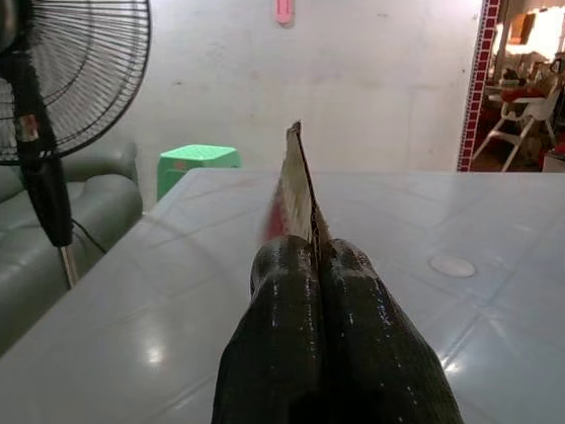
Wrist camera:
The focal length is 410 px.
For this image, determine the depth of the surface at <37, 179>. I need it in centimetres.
roughly 67 centimetres
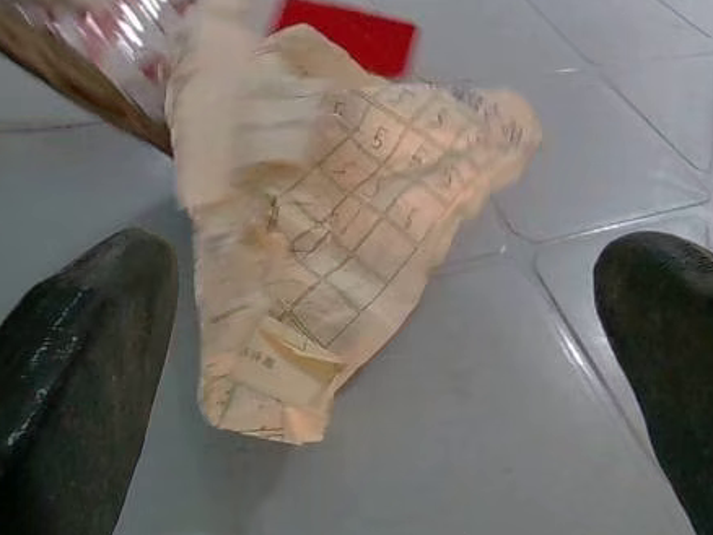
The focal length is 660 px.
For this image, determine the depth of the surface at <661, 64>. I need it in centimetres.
roughly 36 centimetres
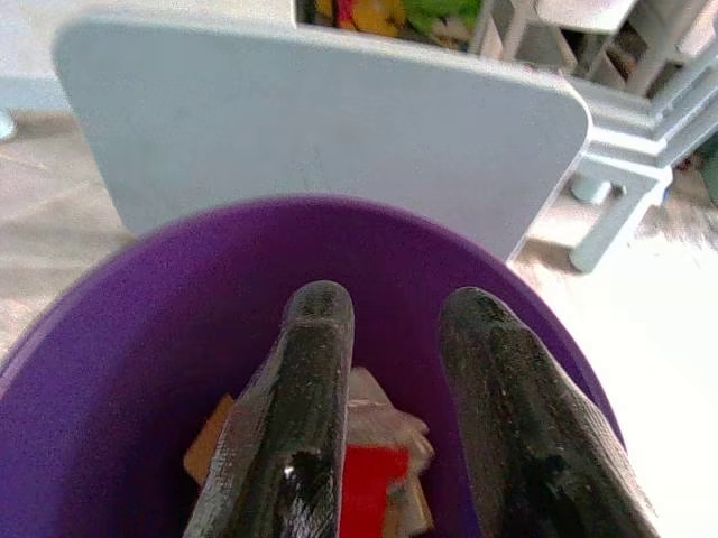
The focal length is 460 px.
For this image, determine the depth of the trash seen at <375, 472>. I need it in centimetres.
roughly 39 centimetres
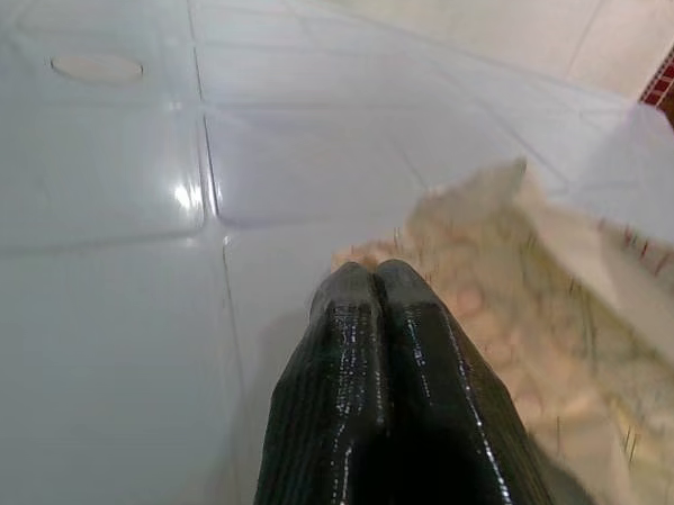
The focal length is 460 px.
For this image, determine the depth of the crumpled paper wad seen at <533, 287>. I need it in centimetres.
roughly 13 centimetres
